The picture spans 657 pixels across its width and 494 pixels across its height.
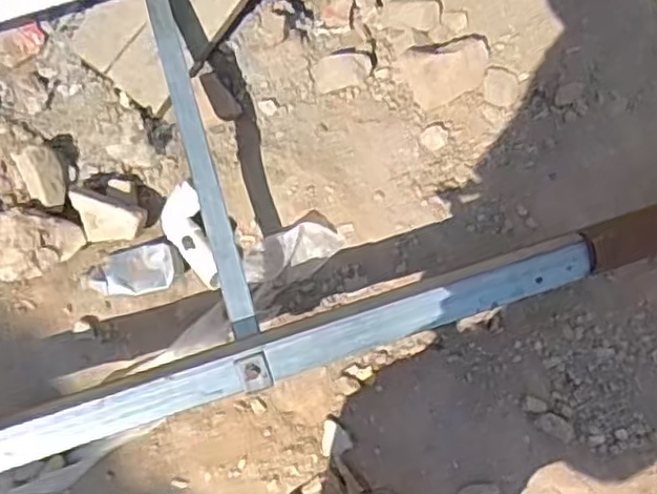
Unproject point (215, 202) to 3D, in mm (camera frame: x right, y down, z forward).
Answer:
(-178, -70, 1112)

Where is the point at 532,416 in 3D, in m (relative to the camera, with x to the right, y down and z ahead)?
(0.329, 0.273, 1.136)

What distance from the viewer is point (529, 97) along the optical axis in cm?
126.4

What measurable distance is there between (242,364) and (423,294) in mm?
264

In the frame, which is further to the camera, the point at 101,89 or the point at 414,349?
the point at 101,89

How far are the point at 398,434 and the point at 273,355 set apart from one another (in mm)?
304

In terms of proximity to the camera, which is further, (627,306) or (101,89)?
(101,89)

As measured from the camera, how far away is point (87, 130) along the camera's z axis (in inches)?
51.30

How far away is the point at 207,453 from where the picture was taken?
1.141 m

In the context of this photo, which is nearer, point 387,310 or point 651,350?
point 387,310

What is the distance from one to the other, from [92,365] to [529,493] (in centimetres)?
74.7

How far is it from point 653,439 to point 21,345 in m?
1.066

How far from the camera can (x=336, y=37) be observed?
1460 millimetres

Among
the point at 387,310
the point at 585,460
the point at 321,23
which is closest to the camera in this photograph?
the point at 387,310

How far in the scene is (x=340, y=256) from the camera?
1.208 meters

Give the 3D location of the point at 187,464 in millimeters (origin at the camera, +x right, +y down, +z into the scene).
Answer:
(-229, 351, 1142)

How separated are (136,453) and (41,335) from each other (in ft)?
0.883

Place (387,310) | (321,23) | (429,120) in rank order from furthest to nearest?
(321,23) → (429,120) → (387,310)

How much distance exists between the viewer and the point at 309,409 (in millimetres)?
1148

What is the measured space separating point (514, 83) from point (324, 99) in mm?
359

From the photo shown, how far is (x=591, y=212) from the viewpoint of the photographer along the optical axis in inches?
47.47

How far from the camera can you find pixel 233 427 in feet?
3.749

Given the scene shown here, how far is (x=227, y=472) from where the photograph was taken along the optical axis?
113.2 cm
